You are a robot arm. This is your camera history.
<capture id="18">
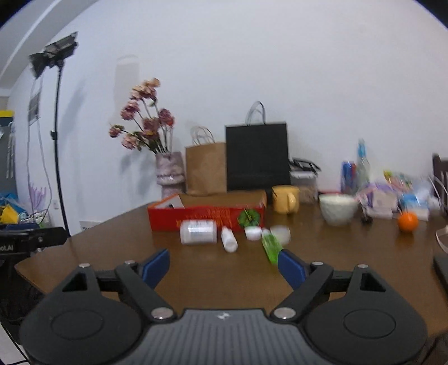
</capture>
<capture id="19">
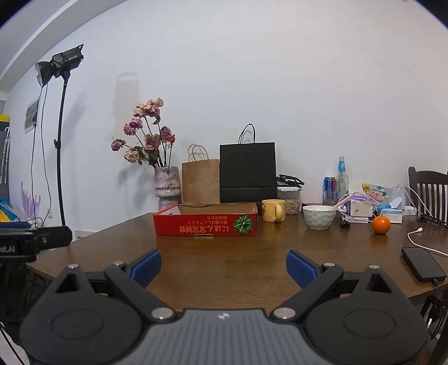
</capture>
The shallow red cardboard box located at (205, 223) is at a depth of 62.9 cm.
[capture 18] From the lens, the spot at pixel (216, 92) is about 88.6 cm away.
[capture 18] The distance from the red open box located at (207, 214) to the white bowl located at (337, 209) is 35.3 cm.
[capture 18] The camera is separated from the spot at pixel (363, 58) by 64.3 cm.
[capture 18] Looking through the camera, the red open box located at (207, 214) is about 54.1 cm away.
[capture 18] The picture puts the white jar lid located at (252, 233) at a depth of 49.2 cm.
